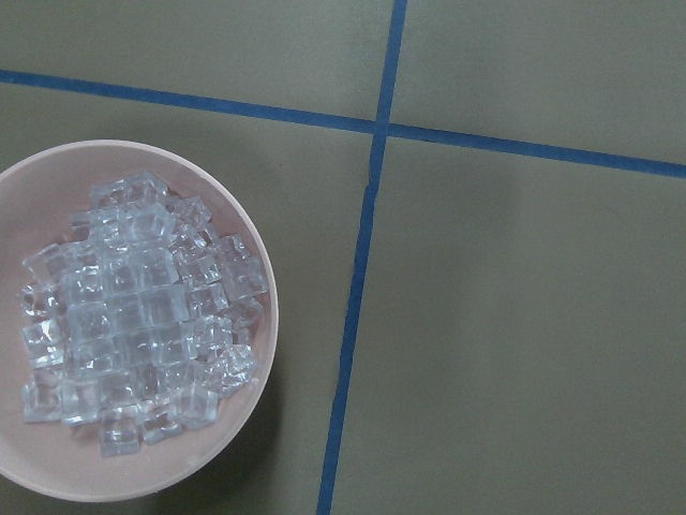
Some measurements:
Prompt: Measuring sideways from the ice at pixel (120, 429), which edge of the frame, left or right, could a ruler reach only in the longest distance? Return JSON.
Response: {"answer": "right"}

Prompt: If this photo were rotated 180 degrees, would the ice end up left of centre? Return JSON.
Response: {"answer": "no"}

